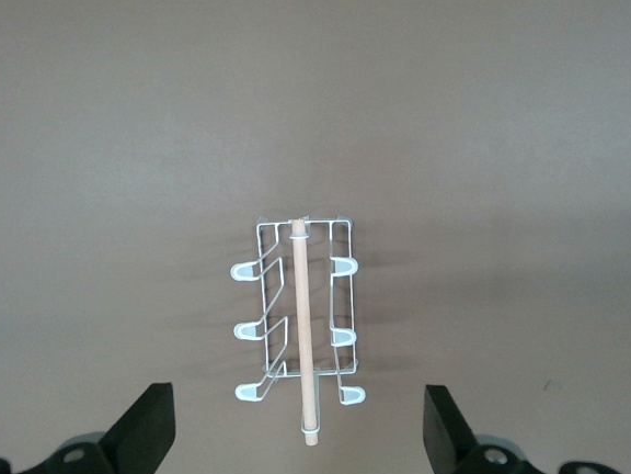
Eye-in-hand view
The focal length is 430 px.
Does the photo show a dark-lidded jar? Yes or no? no
